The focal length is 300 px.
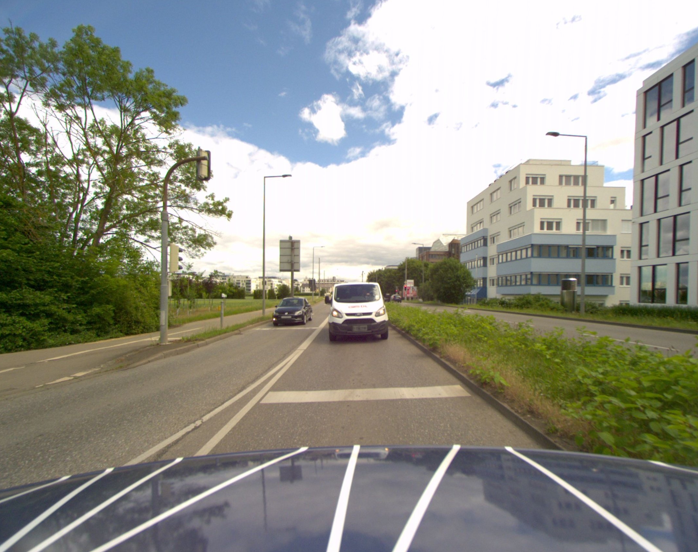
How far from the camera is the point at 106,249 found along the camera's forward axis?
15.8 m

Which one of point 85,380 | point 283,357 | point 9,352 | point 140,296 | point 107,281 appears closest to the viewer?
point 85,380

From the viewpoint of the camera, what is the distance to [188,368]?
6.99m

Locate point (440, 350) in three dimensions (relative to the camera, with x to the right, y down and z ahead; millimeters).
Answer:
(2149, 1736, 6705)

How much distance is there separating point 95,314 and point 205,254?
9475 mm

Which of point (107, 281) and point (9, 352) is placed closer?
point (9, 352)

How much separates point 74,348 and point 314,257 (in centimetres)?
4411

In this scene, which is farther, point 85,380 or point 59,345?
point 59,345

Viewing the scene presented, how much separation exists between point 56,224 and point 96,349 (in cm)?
566

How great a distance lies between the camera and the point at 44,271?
10900 mm

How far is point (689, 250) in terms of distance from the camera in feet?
65.6

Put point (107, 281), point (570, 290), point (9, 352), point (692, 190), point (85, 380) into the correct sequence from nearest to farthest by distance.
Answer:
point (85, 380) → point (9, 352) → point (107, 281) → point (692, 190) → point (570, 290)

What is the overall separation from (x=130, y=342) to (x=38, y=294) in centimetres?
338

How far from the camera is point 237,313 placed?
1271 inches

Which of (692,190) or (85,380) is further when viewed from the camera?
(692,190)

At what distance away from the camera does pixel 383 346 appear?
9.18 m

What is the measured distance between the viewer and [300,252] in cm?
3301

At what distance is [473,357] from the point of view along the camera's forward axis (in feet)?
19.5

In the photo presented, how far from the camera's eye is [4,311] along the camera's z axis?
9375mm

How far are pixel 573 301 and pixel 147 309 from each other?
116 feet

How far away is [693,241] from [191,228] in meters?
33.7

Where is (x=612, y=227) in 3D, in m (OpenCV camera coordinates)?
(35.72, -6.40, 39.42)

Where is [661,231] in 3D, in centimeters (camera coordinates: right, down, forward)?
(2411, -340, 2230)
